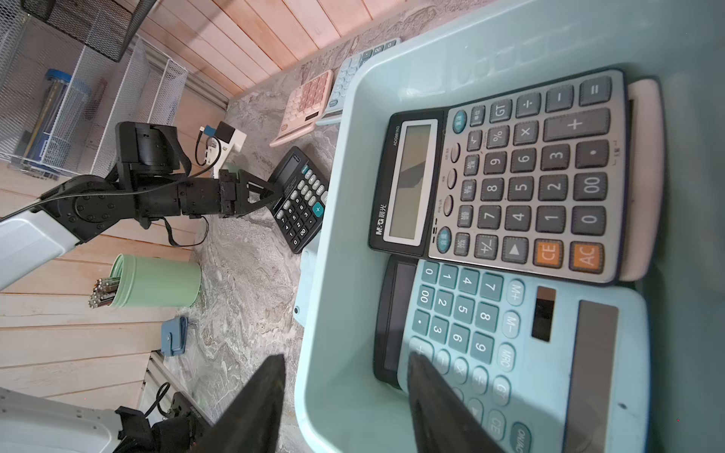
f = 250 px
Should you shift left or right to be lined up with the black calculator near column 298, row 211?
Should be left.
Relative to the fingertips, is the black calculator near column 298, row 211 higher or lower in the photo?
The black calculator near column 298, row 211 is higher in the photo.
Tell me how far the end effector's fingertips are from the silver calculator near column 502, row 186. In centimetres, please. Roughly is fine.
18 cm, roughly.
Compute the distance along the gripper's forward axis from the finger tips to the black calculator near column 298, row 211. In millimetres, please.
Estimated 329 mm.
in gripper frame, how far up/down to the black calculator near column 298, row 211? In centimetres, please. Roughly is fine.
Move the gripper 9 cm down.
